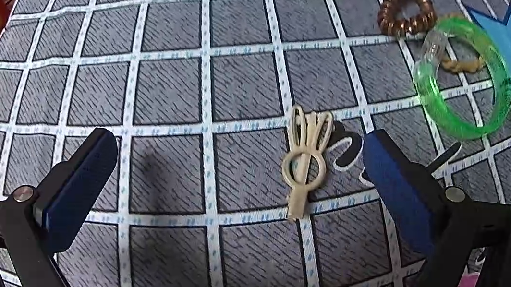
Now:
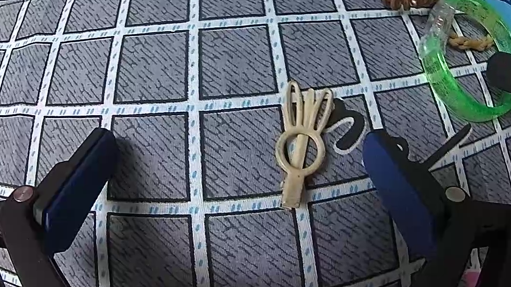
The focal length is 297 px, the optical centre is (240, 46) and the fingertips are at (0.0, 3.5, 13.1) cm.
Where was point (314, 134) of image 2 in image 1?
[316, 153]
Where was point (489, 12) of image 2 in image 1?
[481, 35]
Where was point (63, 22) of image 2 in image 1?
[79, 45]
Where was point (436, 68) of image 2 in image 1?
[428, 91]
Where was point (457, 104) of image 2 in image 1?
[448, 124]
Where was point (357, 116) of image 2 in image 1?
[355, 136]
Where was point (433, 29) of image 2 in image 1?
[427, 55]
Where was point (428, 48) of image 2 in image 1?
[421, 73]
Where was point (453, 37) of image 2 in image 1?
[446, 60]
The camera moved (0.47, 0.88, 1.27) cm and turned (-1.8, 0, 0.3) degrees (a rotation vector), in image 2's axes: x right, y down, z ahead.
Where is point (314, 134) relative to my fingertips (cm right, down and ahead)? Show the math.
Match in image 1: (316, 153)
Lens distortion: small
Corrected for the turn = (316, 153) rotated by (1.8, 0, -0.3) degrees = (316, 142)
Disparity in y = 142 - 134 = 8 px, too small to triangulate
Estimated depth ~ 11.2 cm
Right of the camera ~ 3.0 cm
Down from the camera ~ 3.5 cm
From the fingertips = (right, down, depth) - fingertips = (3.0, 3.5, 11.2) - (0.0, 3.5, 13.1) = (3.0, 0.0, -1.9) cm
Between the fingers? maybe
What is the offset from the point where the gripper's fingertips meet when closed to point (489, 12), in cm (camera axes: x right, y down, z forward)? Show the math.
Match in image 1: (481, 35)
Lens distortion: too large to triangulate
Estimated depth ~ 13.3 cm
Right of the camera ~ 15.3 cm
Down from the camera ~ -2.1 cm
From the fingertips = (right, down, depth) - fingertips = (15.3, -2.1, 13.3) - (0.0, 3.5, 13.1) = (15.3, -5.6, 0.2) cm
Between the fingers? no
